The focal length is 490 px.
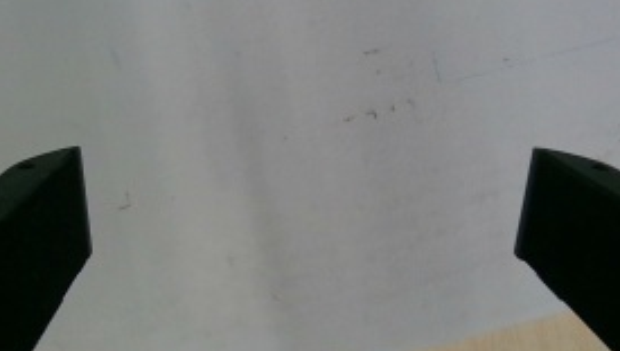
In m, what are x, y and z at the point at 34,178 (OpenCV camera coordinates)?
(-0.046, 0.001, 0.077)

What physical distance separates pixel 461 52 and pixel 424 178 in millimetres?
59

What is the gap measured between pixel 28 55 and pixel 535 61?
22.5cm

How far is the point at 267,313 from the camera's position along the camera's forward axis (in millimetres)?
230

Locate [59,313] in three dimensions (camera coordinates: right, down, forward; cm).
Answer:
(-11.3, 6.3, 21.4)

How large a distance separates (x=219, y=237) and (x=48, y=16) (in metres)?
0.12

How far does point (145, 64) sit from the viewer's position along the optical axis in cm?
20.3

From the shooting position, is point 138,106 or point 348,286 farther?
point 348,286

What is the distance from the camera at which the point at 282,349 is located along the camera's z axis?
9.19 inches

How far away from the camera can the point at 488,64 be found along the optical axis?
22.7 cm

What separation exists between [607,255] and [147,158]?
0.17 meters

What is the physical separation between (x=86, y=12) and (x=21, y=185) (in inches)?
5.83

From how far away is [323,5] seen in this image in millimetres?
211

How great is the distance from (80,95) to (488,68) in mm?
182

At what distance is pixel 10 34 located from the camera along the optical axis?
192mm

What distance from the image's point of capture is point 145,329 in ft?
0.73

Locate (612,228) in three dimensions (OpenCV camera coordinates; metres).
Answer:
(0.047, 0.008, 0.083)

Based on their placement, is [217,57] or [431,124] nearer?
[217,57]

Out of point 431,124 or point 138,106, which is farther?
point 431,124

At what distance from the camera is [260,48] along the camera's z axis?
0.21 metres

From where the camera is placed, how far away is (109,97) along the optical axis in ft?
0.67
